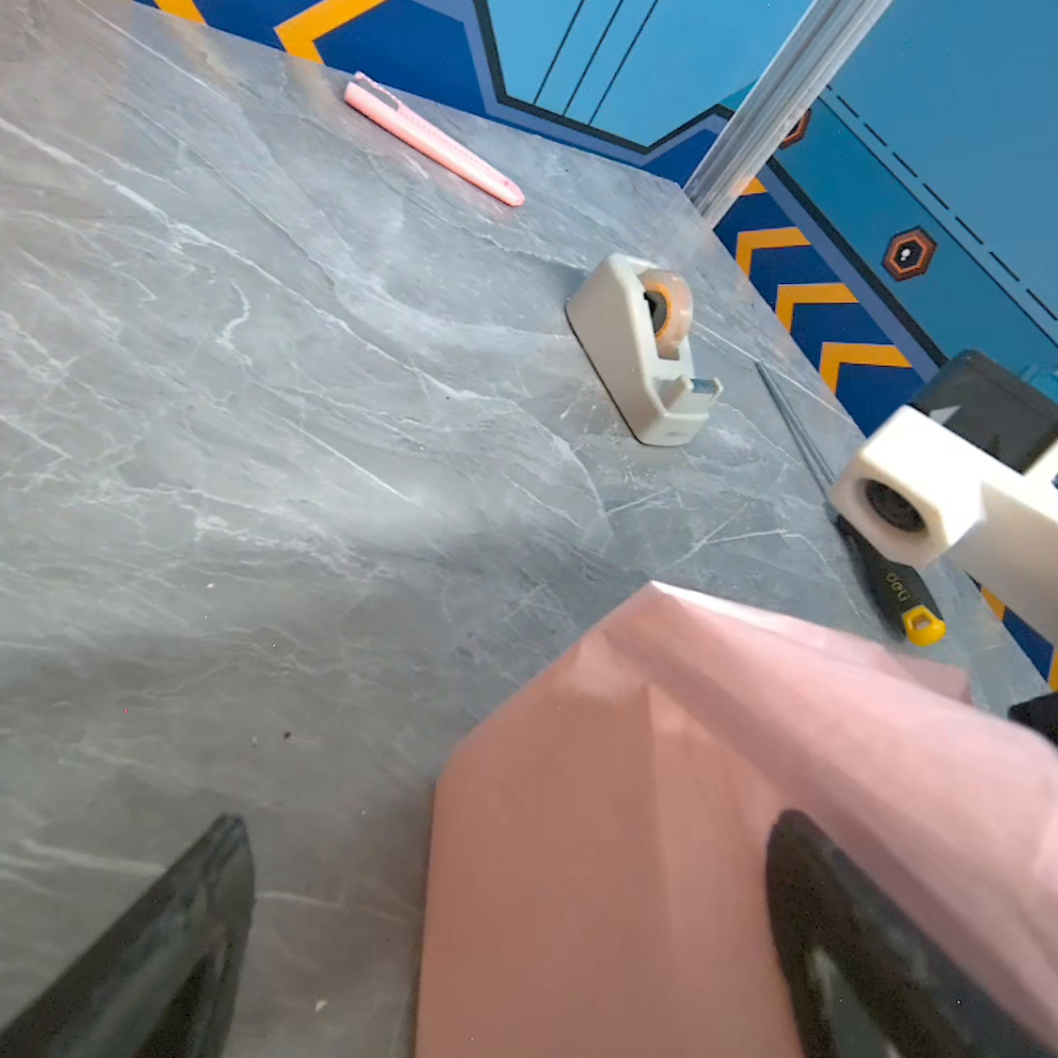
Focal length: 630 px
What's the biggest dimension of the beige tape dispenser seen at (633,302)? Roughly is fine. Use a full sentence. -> A ruler laid along the beige tape dispenser seen at (633,302) would read about 5 inches.
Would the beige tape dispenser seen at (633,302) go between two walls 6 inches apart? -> Yes
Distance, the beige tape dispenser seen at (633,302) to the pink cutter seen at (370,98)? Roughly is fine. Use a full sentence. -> A string stretched from the beige tape dispenser seen at (633,302) to the pink cutter seen at (370,98) would measure 9 inches.
